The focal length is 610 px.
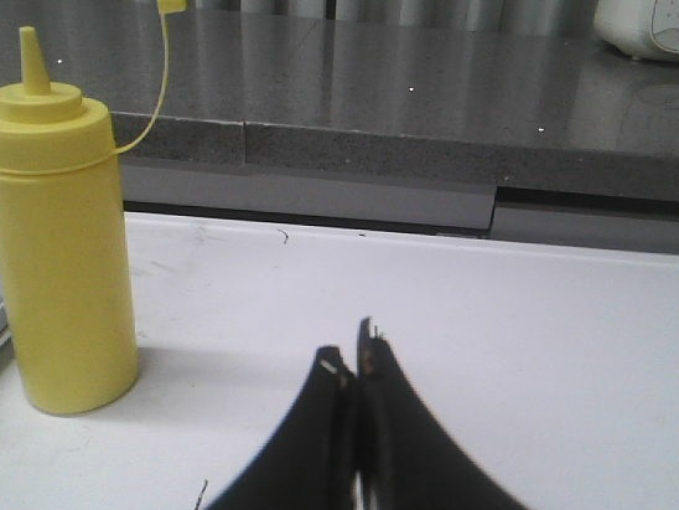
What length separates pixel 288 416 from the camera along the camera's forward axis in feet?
0.287

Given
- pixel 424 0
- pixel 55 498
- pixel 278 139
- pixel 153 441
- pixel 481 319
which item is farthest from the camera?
pixel 424 0

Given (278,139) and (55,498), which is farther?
(278,139)

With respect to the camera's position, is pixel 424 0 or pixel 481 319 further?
pixel 424 0

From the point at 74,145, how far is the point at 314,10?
0.881 m

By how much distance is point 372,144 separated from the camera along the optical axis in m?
0.518

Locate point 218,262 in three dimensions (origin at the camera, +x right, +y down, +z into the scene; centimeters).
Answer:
(-9.9, 0.6, 50.1)

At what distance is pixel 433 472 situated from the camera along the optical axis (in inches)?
2.87

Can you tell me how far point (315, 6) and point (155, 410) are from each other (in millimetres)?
884

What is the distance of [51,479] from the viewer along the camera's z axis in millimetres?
311

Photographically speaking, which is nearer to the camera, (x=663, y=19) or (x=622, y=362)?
(x=622, y=362)

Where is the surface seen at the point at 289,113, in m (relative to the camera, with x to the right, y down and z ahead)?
(-0.045, -0.127, 0.541)

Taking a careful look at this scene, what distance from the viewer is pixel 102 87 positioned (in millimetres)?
569

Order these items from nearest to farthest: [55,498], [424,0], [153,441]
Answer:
[55,498]
[153,441]
[424,0]

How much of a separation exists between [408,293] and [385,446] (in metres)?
0.404

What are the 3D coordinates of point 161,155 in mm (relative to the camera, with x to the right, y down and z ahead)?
(-156, -87, 535)

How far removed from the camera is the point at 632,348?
0.439 m

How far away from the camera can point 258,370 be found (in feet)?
1.285

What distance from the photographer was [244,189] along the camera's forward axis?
562 millimetres

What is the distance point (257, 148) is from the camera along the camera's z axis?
52.6cm

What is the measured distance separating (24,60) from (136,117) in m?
0.242

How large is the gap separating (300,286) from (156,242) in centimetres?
13.6

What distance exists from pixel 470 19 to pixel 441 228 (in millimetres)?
637
